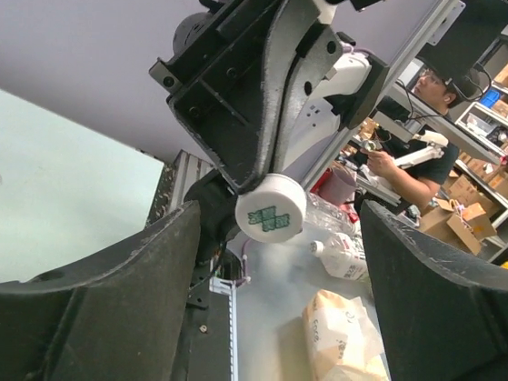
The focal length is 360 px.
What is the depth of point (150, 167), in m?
0.701
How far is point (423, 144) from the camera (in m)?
1.356
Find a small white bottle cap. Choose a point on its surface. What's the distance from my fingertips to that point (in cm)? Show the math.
Where the fingertips would meet: at (279, 207), depth ≈ 14.9 cm
Small white bottle cap: at (269, 213), depth ≈ 15.0 cm
Forward = object depth − fingertip depth = 15.0 − 14.9 = 0.1 cm
Right of the fingertips ≈ -0.4 cm
Down from the fingertips ≈ 0.2 cm
Straight-line distance = √(forward² + right² + down²) = √(0.1² + (-0.4)² + 0.2²) = 0.5 cm
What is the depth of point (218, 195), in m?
0.489
